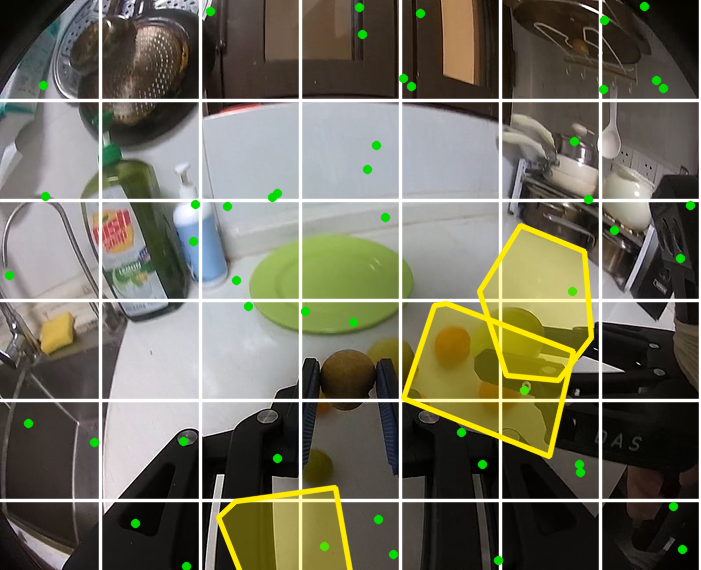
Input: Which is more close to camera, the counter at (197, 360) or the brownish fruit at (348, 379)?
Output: brownish fruit
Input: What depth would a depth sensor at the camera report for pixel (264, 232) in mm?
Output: 440
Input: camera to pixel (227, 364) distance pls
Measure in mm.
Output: 267
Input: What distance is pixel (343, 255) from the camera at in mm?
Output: 427
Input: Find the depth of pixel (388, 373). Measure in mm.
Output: 106
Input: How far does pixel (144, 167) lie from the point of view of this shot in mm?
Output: 241
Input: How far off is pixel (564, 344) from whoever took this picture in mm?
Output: 132
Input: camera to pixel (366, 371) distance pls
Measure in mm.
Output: 114
